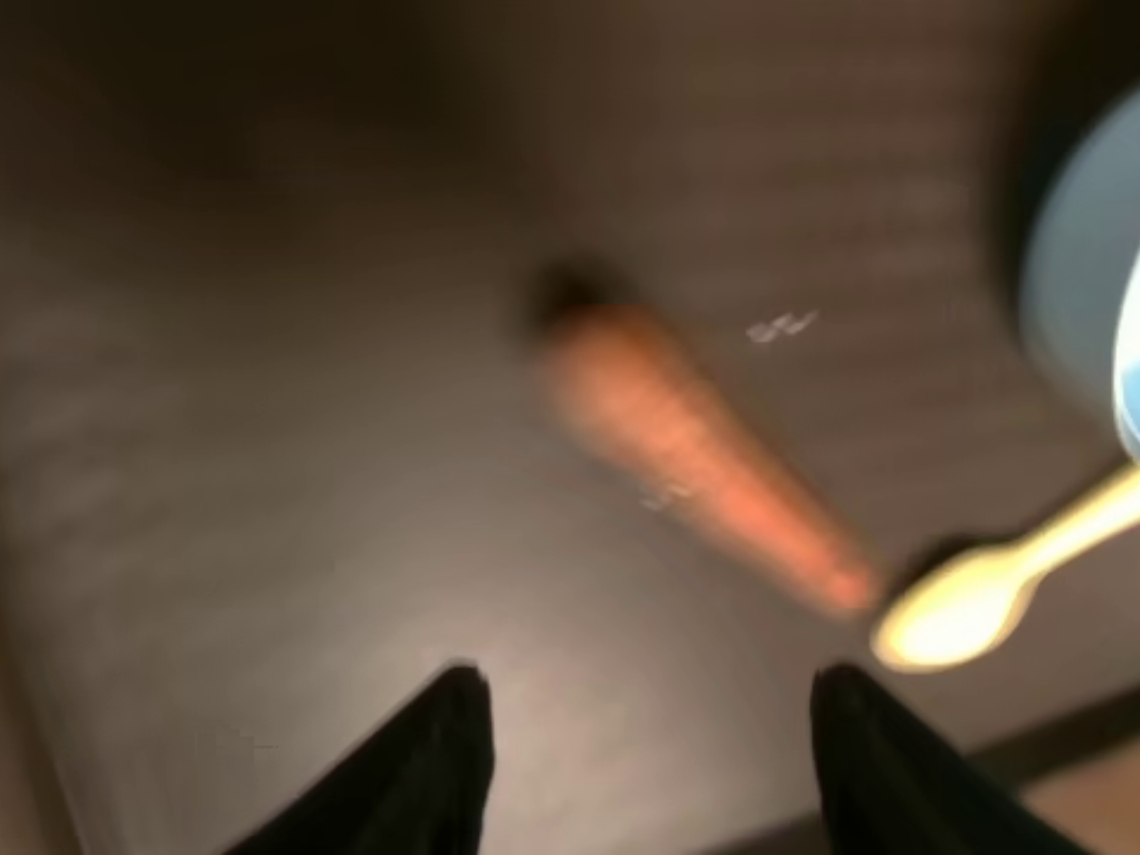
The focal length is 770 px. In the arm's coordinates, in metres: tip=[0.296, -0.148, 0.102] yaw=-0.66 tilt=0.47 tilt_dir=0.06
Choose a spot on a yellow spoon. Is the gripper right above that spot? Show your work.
Yellow spoon: at (953, 618)
Where the gripper would land: (487, 497)
Offset right in the image ≈ 0.147 m
Offset up in the image ≈ -0.051 m
Image right, in the arm's axes = (cos(yaw), sin(yaw)) = (cos(-0.66), sin(-0.66)) = (0.790, -0.613)
Image up, in the arm's axes = (-sin(yaw), cos(yaw)) = (0.613, 0.790)
Move = offset right × image right + offset up × image up = 0.147 × (0.790, -0.613) + (-0.051) × (0.613, 0.790) = (0.085, -0.130) m
Goal = tip + move = (0.296, -0.148) + (0.085, -0.130) = (0.381, -0.278) m
Distance to move = √(0.085² + (-0.130)²) = 0.155 m
Lined up (within 0.02 m)? 0.155 ≥ 0.02, so no
